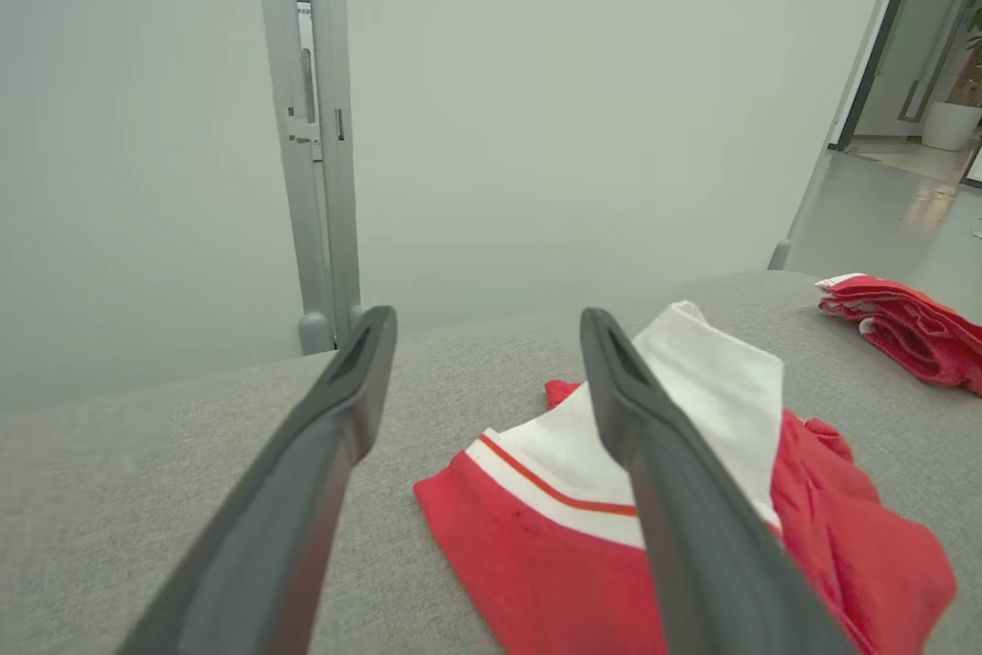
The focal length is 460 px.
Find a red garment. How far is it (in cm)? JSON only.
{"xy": [953, 352], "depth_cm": 34.5}
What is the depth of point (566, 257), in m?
0.782
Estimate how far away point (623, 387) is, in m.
0.081
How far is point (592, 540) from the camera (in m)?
0.165
